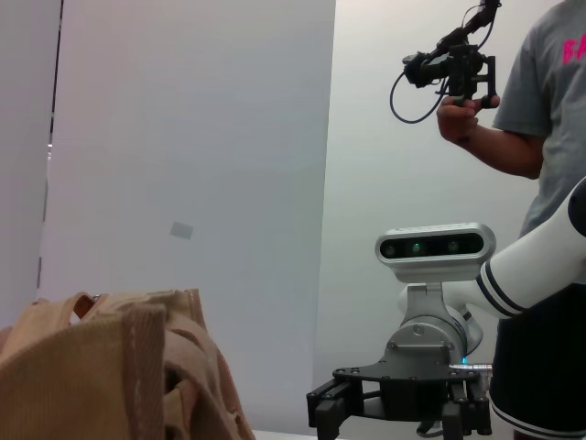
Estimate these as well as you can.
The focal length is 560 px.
distance from camera to point (21, 65) = 36 inches.
point (83, 115) camera range = 39 inches.
point (235, 101)–point (76, 225) distance = 14 inches.
lens-to-point (137, 125) distance = 39 inches.
distance camera to point (76, 225) = 40 inches.
est. distance point (83, 115) to point (323, 319) = 50 inches.
